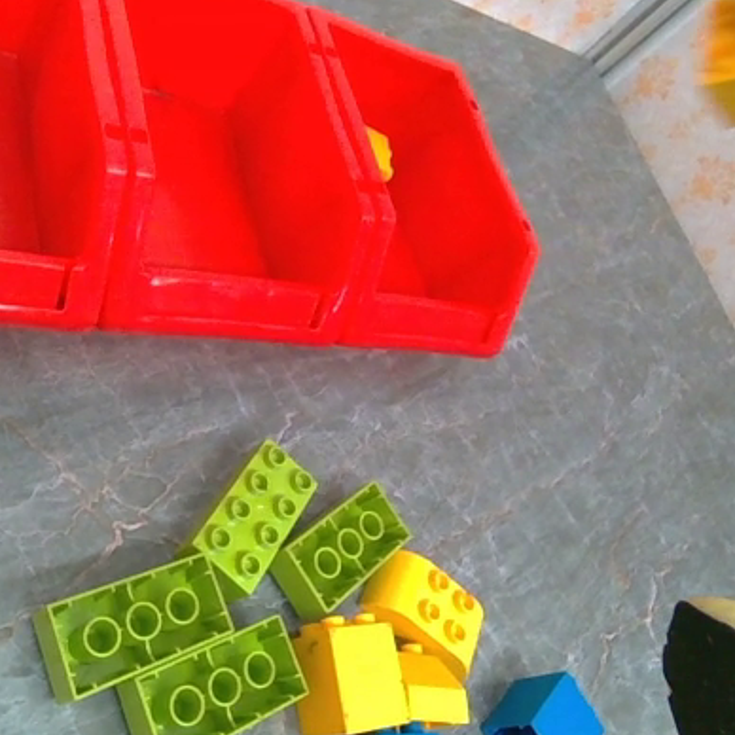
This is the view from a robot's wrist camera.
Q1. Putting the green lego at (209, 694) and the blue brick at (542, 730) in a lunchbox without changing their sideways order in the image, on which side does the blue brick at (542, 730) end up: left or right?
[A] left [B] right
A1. [B]

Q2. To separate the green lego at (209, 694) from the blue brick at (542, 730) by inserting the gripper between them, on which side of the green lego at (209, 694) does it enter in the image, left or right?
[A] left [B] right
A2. [B]

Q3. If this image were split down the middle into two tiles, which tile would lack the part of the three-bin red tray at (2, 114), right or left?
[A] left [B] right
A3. [B]

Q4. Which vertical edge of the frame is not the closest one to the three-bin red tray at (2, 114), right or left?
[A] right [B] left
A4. [A]

